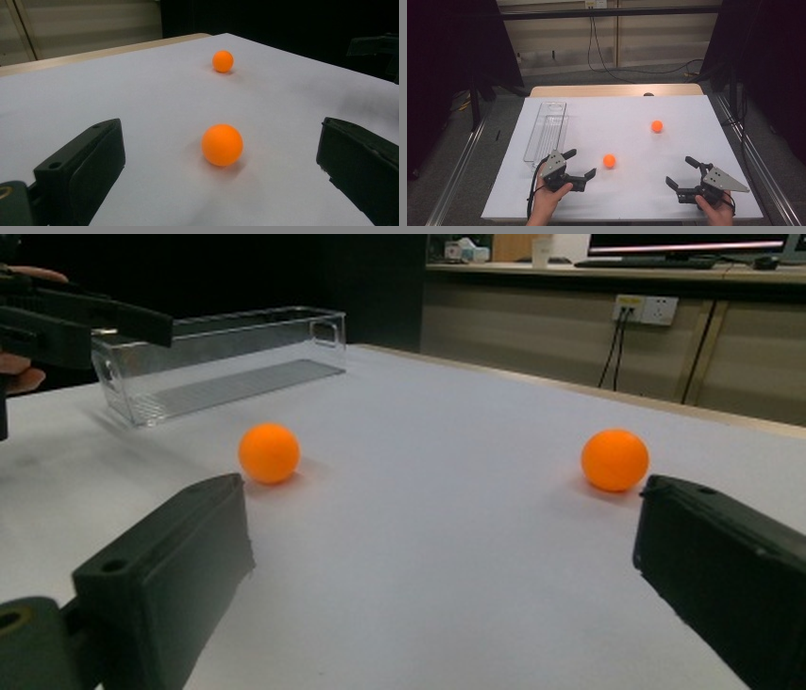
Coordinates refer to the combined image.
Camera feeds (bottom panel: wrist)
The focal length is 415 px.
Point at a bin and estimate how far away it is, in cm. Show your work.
Pixel: (214, 363)
Endpoints: (101, 385), (345, 335)
Span in the image = √((345 - 101)² + (385 - 335)²) = 249 px
Physical span ≈ 25.7 cm
Depth = focal length × physical span / span in the image = 415 × 25.7 / 249 = 42.8 cm
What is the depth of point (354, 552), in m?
0.22
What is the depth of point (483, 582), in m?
0.20
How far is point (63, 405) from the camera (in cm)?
42.7
